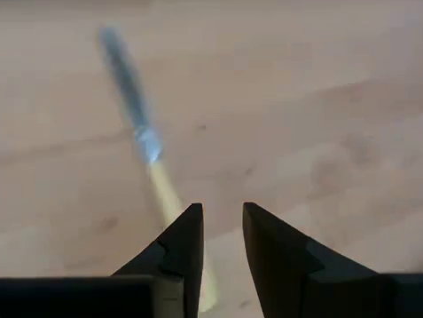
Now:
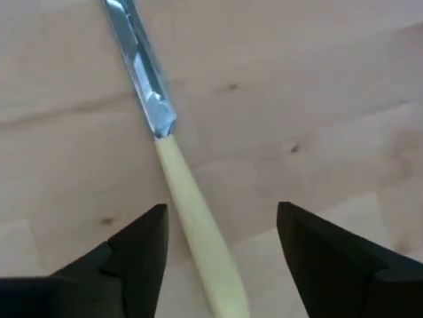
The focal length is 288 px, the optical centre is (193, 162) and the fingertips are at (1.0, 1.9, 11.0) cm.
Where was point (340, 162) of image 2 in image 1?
[280, 181]
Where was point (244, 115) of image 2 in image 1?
[210, 147]
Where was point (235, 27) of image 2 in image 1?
[203, 88]
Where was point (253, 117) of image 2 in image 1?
[216, 149]
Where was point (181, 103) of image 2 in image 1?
[164, 138]
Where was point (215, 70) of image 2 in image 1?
[189, 116]
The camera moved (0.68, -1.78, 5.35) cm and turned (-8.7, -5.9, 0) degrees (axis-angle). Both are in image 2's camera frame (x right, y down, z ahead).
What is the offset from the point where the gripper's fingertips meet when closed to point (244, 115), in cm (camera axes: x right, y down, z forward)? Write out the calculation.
Match in image 1: (210, 147)
Lens distortion: small
Without the rotation = (210, 147) rotated by (8.7, 5.9, 0) degrees = (241, 102)
Shift in y = 102 - 115 = -13 px
Pixels from centre = 102 - 162 = -60 px
Depth = (focal length · move down - pixels from centre · move ahead) / shift = (288 · (-1.78) - (-60) · 5.35) / (-13) = (-512.64 - (-321)) / (-13) = -191.64 / (-13) = 14.7 cm
Right of the camera = (x - centre x) · depth / focal length = (244 - 193) · 14.7 / 288 = 2.6 cm
Down from the camera = (y - centre y) · depth / focal length = (115 - 162) · 14.7 / 288 = -2.4 cm
Offset = (right, down, depth) - fingertips = (2.6, -2.4, 14.7) - (1.0, 1.9, 11.0) = (1.6, -4.3, 3.7) cm
Between the fingers? no
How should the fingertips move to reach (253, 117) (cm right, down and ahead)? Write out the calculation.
Match in image 1: (216, 149)
Lens distortion: small
Without the rotation = (216, 149) rotated by (8.7, 5.9, 0) degrees = (247, 104)
Shift in y = 104 - 117 = -13 px
Pixels from centre = 104 - 162 = -58 px
Depth = (focal length · move down - pixels from centre · move ahead) / shift = (288 · (-1.78) - (-58) · 5.35) / (-13) = (-512.64 - (-310.3)) / (-13) = -202.34 / (-13) = 15.6 cm
Right of the camera = (x - centre x) · depth / focal length = (253 - 193) · 15.6 / 288 = 3.2 cm
Down from the camera = (y - centre y) · depth / focal length = (117 - 162) · 15.6 / 288 = -2.4 cm
Offset = (right, down, depth) - fingertips = (3.2, -2.4, 15.6) - (1.0, 1.9, 11.0) = (2.2, -4.3, 4.6) cm
Between the fingers? no
